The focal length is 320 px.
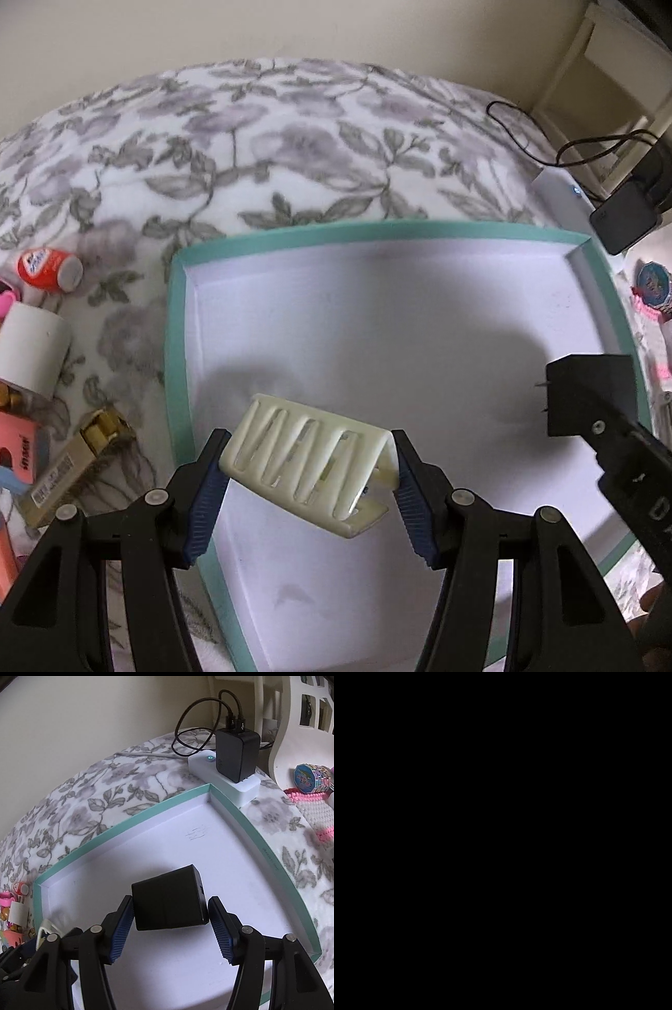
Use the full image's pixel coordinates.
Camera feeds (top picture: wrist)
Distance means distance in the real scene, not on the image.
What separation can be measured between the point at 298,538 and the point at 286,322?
101mm

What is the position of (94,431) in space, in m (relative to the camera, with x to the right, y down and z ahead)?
(-0.103, 0.040, 0.103)

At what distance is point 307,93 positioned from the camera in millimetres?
235

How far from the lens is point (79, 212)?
156 mm

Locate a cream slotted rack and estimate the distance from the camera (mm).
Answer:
(303,460), 87 mm

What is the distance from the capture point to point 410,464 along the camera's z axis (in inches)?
3.44

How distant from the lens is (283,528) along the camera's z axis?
119mm

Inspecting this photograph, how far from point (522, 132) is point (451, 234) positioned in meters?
0.304

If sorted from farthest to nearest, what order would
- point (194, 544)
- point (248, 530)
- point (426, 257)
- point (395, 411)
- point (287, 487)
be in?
point (426, 257) > point (395, 411) > point (248, 530) > point (287, 487) > point (194, 544)

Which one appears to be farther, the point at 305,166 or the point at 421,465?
the point at 305,166

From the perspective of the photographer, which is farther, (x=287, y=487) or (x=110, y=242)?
(x=110, y=242)

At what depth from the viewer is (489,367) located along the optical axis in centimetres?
16.1

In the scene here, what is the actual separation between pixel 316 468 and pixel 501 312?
150mm

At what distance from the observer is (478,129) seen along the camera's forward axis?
0.263 m

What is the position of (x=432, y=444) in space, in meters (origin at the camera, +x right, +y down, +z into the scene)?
(0.047, 0.051, 0.142)

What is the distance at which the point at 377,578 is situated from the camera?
0.380 feet

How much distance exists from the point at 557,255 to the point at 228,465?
266 millimetres

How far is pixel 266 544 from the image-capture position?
0.376ft
